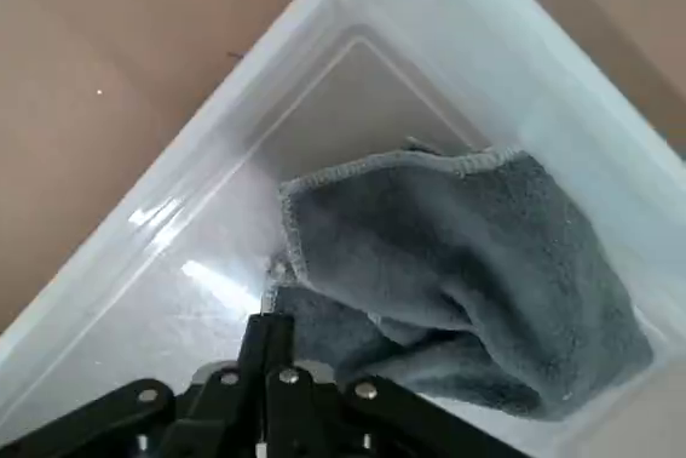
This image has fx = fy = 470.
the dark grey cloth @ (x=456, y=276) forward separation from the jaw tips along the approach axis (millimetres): 25
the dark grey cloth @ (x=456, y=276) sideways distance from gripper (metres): 0.07 to the right
